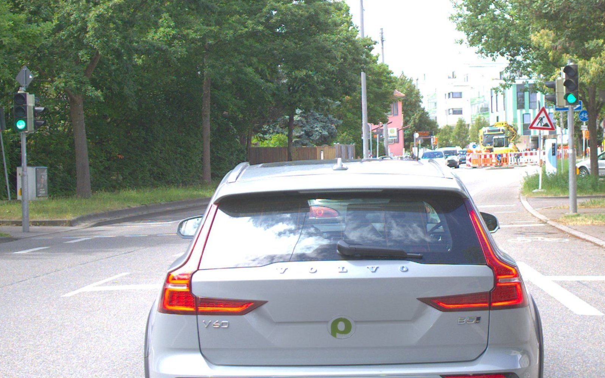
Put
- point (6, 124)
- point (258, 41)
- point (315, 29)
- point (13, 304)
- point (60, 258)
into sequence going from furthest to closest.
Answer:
point (258, 41) → point (315, 29) → point (6, 124) → point (60, 258) → point (13, 304)

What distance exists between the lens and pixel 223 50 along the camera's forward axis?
159 feet

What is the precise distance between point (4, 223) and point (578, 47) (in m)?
15.1

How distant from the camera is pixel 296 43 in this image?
46.6 meters

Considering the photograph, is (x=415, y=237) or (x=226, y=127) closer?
(x=415, y=237)

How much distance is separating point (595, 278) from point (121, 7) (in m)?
20.0

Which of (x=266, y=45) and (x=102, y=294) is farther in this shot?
(x=266, y=45)

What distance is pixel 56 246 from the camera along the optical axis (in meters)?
24.9

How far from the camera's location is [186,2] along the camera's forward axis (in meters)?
39.4

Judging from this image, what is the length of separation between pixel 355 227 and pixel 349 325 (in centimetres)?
166

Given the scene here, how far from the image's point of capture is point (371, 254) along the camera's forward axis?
23.4 feet

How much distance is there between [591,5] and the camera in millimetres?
24064

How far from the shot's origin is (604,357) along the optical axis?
965cm

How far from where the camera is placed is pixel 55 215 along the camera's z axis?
3284cm

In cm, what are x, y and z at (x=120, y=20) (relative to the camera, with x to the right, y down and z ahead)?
(-467, -431, 3308)

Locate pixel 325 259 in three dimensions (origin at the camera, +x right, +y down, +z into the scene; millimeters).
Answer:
(132, 400, 7315)

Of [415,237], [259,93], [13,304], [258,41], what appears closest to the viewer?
[415,237]

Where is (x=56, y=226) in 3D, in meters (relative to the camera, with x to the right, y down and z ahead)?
(-6.15, 0.93, 32.32)

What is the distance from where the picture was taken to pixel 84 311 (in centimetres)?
1347

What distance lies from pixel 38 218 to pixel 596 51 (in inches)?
557

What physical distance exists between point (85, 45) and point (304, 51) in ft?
48.8

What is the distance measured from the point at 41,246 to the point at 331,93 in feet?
113

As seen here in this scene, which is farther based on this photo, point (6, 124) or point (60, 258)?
point (6, 124)
